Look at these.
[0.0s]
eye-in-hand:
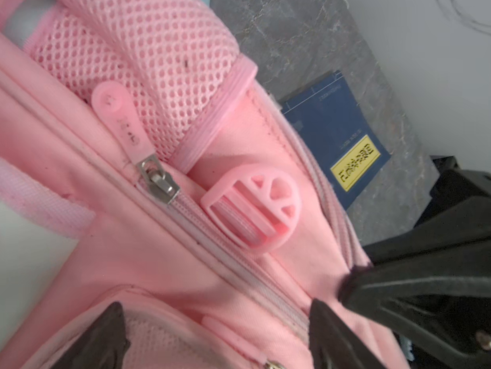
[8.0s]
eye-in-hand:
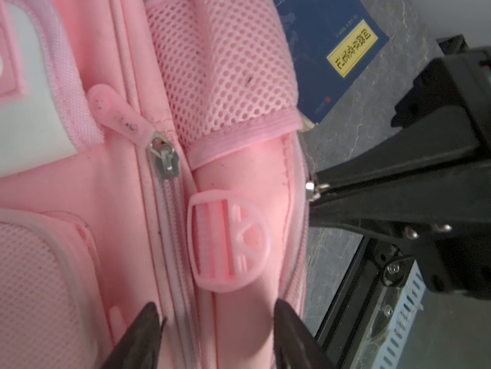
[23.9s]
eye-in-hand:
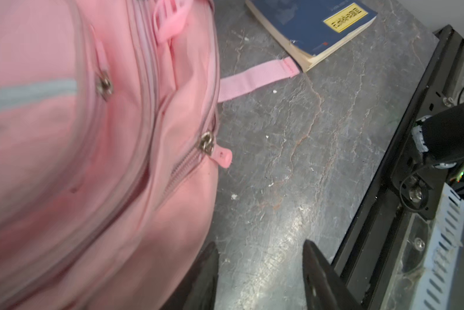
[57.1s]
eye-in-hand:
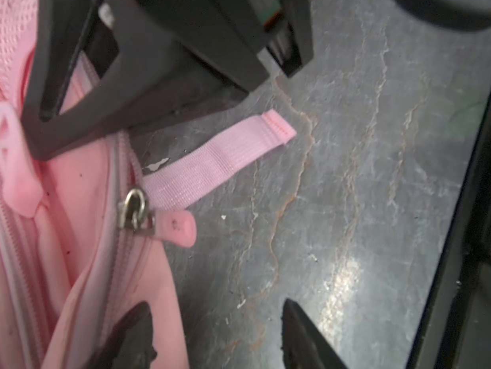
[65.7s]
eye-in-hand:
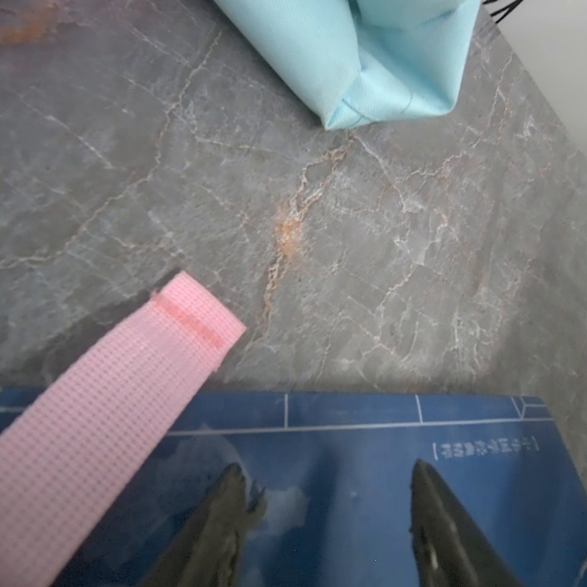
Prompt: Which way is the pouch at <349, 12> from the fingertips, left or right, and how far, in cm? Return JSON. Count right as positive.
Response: {"right_cm": 1.0}

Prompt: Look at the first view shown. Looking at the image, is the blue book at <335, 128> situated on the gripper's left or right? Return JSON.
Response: {"answer": "right"}

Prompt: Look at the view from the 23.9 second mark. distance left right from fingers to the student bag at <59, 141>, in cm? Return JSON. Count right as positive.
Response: {"right_cm": -10.4}

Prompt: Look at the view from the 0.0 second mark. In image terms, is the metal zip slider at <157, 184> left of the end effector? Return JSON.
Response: {"answer": true}

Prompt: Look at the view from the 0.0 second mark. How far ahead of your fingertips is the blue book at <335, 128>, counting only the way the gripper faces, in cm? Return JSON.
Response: {"answer_cm": 24.0}

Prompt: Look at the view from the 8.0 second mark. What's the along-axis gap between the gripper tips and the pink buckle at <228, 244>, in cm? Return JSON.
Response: {"answer_cm": 1.4}

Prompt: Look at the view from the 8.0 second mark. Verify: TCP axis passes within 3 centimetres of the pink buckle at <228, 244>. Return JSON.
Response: {"answer": true}

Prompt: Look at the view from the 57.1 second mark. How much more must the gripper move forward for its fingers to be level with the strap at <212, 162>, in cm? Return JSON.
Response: {"answer_cm": 10.4}

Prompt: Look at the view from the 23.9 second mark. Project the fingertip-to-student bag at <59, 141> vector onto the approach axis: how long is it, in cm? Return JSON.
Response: {"answer_cm": 3.0}

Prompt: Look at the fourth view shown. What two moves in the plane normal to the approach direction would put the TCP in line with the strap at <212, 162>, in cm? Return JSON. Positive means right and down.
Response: {"right_cm": -0.2, "down_cm": -0.4}

